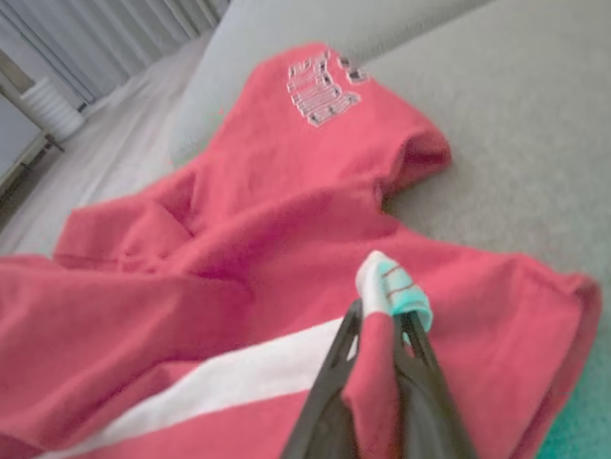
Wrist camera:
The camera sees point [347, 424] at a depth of sixty-six millimetres.
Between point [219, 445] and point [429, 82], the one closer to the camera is point [219, 445].
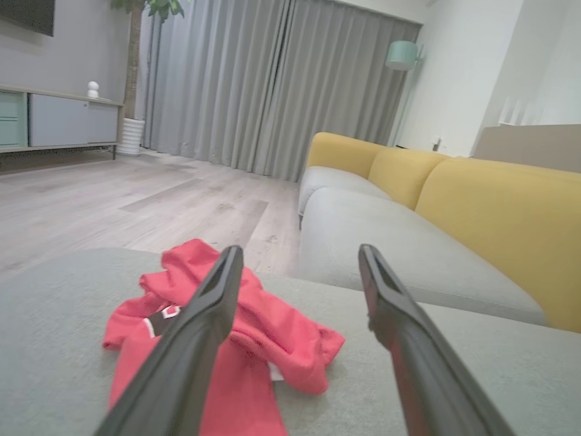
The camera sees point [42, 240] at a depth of one thousand one hundred twenty-seven millimetres.
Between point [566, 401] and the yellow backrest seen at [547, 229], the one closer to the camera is point [566, 401].
